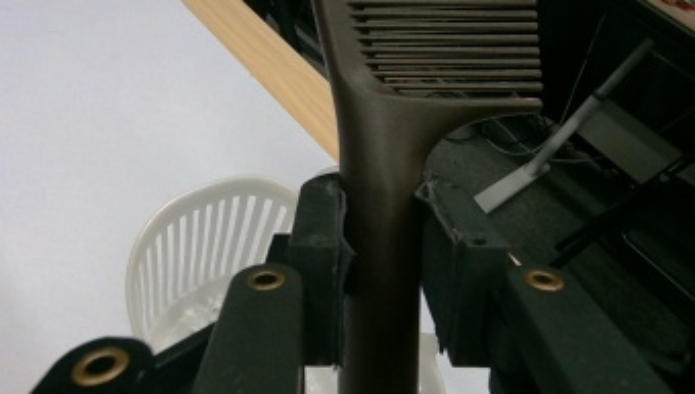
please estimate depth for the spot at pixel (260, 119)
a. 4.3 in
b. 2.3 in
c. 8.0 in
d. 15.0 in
d
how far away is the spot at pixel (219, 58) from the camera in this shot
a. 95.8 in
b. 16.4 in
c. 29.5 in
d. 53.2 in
b
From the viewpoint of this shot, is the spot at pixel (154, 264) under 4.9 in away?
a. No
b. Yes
a
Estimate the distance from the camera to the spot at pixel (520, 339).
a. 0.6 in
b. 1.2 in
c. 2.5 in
c
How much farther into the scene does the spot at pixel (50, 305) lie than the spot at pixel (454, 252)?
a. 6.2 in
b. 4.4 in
a
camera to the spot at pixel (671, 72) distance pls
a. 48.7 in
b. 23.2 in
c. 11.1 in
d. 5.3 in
a
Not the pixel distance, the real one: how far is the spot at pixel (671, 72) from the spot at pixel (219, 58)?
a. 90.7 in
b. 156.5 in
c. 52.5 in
c
